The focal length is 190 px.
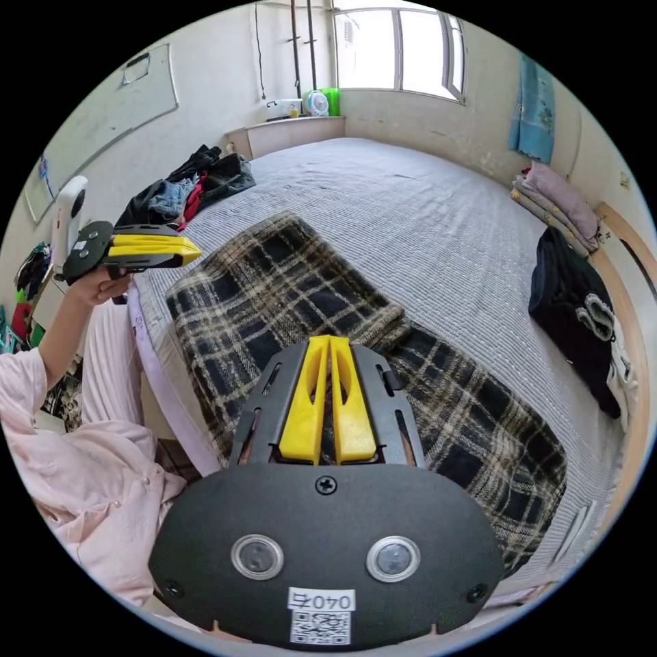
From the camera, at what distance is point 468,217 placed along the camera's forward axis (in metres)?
0.411

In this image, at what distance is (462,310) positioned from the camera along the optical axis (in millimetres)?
249

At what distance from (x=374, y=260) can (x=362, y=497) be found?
1.054ft

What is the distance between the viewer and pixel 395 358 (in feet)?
0.659

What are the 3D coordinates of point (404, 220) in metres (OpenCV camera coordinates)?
(0.175, -0.268, 0.378)

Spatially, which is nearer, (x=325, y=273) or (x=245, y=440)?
(x=245, y=440)

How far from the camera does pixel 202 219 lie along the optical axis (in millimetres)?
442

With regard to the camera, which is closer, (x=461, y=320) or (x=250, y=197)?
(x=461, y=320)

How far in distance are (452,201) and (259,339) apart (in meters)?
0.713

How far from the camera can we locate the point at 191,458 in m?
0.181

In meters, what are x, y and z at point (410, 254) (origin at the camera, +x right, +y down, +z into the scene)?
(0.150, -0.147, 0.313)

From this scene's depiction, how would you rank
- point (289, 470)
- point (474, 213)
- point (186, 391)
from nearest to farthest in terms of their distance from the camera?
point (289, 470)
point (186, 391)
point (474, 213)

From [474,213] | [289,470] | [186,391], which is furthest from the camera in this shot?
[474,213]

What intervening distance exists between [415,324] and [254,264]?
0.233m

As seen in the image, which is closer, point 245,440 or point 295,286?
point 245,440

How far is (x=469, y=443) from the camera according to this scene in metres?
0.144

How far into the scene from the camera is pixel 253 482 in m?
0.043

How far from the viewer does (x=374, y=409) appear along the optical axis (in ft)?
0.236

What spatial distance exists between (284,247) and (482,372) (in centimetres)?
30.6

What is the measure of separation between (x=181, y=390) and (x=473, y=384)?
37.4 centimetres

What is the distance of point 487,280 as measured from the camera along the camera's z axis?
11.12 inches

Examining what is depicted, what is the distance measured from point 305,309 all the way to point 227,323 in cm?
10.2

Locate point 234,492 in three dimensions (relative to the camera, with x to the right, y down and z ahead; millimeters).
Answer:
(-27, 44, 39)
